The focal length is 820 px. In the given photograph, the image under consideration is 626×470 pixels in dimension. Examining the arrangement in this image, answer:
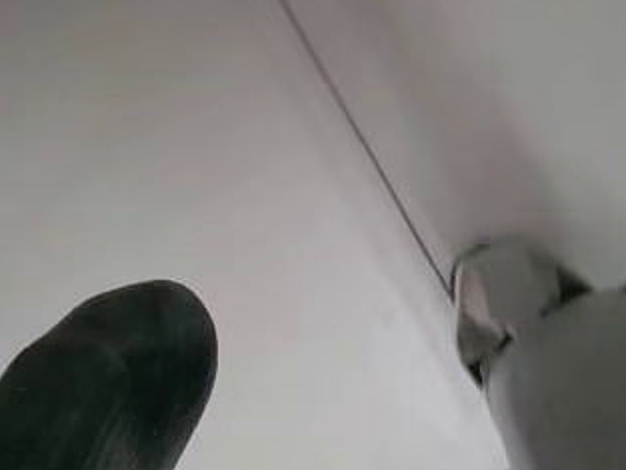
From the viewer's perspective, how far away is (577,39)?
0.592m

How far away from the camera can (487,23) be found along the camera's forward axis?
0.601 meters

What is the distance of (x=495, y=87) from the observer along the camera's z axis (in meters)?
0.605

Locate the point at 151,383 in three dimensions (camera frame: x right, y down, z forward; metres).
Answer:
(-0.016, 0.015, 0.084)

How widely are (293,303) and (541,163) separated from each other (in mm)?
220

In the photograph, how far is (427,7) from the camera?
0.608m

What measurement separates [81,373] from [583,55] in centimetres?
58.1

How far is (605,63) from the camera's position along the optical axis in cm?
59.0

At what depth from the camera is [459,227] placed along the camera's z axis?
0.618 meters

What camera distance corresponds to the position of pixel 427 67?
613mm

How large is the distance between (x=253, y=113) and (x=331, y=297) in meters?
0.157

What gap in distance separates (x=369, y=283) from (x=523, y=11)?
23.9cm

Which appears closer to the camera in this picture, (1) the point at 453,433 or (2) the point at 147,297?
(2) the point at 147,297

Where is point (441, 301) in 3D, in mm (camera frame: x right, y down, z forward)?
(98, 50, 623)

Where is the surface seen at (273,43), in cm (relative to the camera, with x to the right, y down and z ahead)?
(-3.1, -15.1, 63.3)

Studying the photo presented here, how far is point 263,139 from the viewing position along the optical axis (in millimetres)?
642

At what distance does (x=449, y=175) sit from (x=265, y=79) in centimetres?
16.2

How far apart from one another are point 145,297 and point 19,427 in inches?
1.02

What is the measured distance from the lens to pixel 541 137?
0.602m
